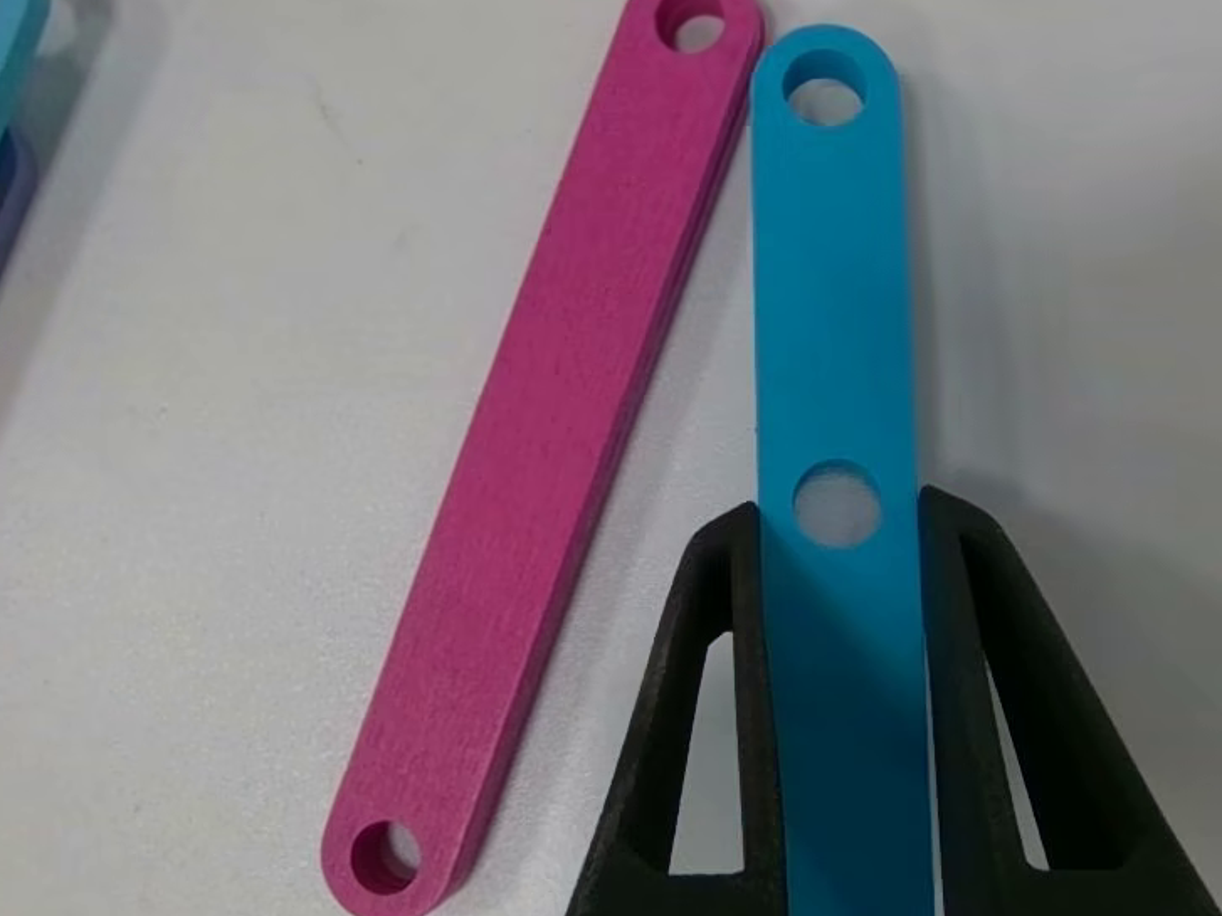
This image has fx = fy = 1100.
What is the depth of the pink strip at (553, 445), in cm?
13.7
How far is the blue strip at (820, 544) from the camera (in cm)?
12.7
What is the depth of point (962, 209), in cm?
13.9
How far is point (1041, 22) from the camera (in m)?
0.14
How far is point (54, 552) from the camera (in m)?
0.15
